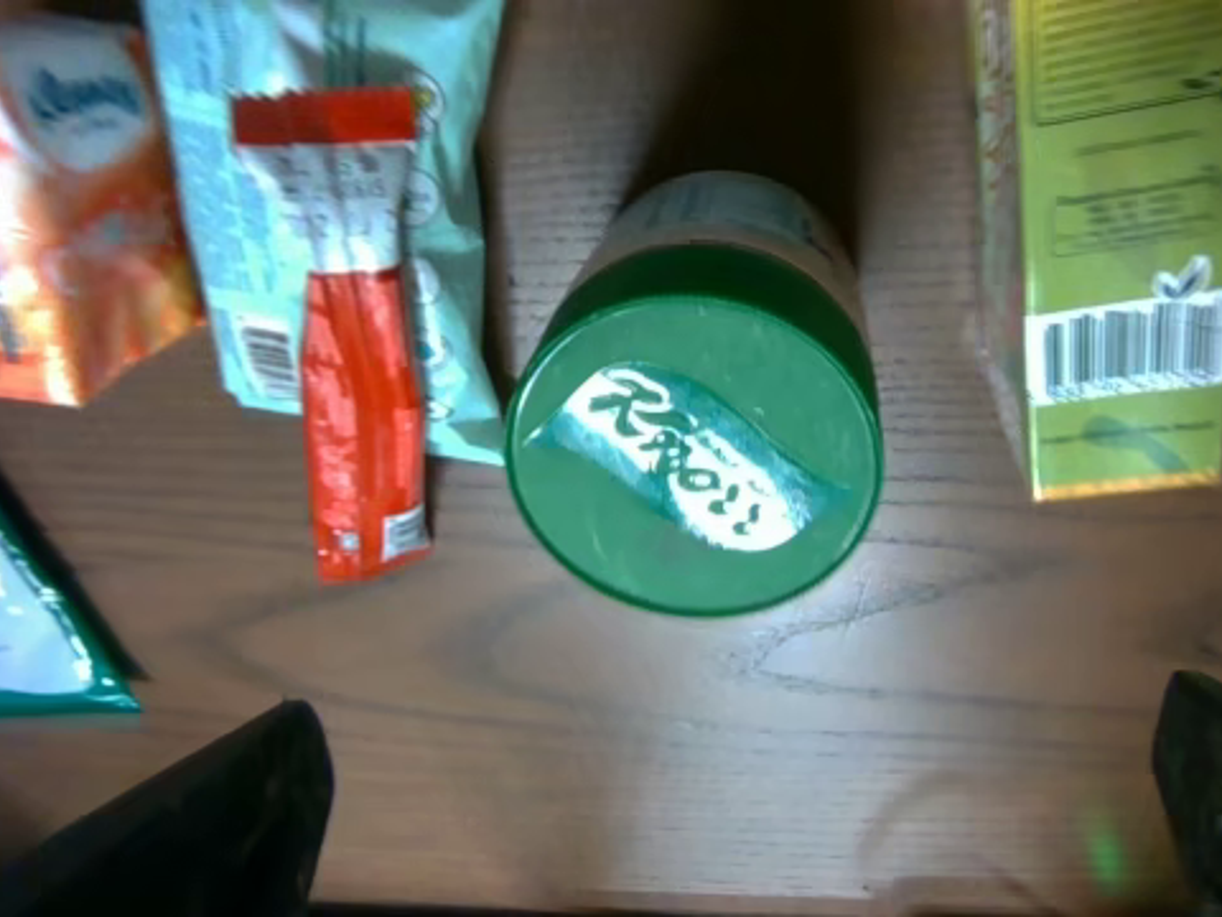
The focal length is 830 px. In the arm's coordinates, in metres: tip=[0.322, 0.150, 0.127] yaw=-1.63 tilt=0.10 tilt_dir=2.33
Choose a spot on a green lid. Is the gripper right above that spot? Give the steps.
Green lid: at (693, 444)
Going straight down, the gripper lands at: (745, 506)
Gap right in the image ≈ -0.009 m
Gap up in the image ≈ 0.012 m
Image right, in the arm's axes = (cos(yaw), sin(yaw)) = (cos(-1.63), sin(-1.63)) = (-0.059, -0.998)
Image up, in the arm's axes = (-sin(yaw), cos(yaw)) = (0.998, -0.059)
Move = gap right · image right + gap up · image up = -0.009 · (-0.059, -0.998) + 0.012 · (0.998, -0.059) = (0.013, 0.008) m
Target = tip + move = (0.322, 0.150) + (0.013, 0.008) = (0.335, 0.158) m
Length of the move = √(0.013² + 0.008²) = 0.015 m
Lined up (within 0.02 m)? 0.015 < 0.02, so yes
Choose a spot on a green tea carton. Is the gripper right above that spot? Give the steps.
Green tea carton: at (1118, 80)
Going straight down, the gripper lands at: (745, 506)
Gap right in the image ≈ 0.058 m
Gap up in the image ≈ 0.066 m
Image right, in the arm's axes = (cos(yaw), sin(yaw)) = (cos(-1.63), sin(-1.63)) = (-0.059, -0.998)
Image up, in the arm's axes = (-sin(yaw), cos(yaw)) = (0.998, -0.059)
Move = gap right · image right + gap up · image up = 0.058 · (-0.059, -0.998) + 0.066 · (0.998, -0.059) = (0.062, -0.062) m
Target = tip + move = (0.322, 0.150) + (0.062, -0.062) = (0.384, 0.088) m
Length of the move = √(0.062² + (-0.062)²) = 0.088 m
Lined up (within 0.02 m)? 0.088 ≥ 0.02, so no
